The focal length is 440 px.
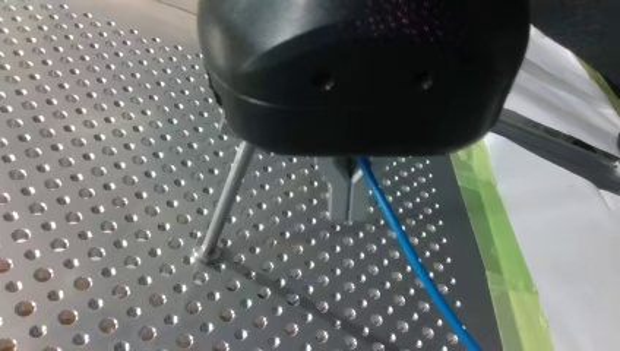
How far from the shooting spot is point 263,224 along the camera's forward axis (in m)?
0.319

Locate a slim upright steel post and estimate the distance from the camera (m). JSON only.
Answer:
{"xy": [228, 198], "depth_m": 0.244}

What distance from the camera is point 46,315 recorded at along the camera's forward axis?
0.748ft

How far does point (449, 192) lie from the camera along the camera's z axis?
16.92 inches

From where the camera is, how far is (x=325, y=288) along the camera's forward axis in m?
0.304

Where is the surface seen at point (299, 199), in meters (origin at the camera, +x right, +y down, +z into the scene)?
(-0.013, 0.008, 0.347)

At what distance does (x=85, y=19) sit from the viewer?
15.32 inches

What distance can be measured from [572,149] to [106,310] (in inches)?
24.02

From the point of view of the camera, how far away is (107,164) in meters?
0.301

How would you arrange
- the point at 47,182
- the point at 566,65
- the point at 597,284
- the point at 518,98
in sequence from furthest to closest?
the point at 566,65
the point at 518,98
the point at 597,284
the point at 47,182

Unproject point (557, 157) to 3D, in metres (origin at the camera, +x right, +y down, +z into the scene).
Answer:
(0.316, -0.042, 0.580)

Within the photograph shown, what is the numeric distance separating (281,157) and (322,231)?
76mm

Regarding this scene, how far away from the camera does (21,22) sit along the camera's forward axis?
0.357 m

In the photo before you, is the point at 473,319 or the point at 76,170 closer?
the point at 76,170

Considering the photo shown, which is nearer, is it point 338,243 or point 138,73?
point 338,243

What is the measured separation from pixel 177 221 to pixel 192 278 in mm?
43

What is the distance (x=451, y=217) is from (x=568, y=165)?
26.9 cm

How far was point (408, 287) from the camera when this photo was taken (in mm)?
332
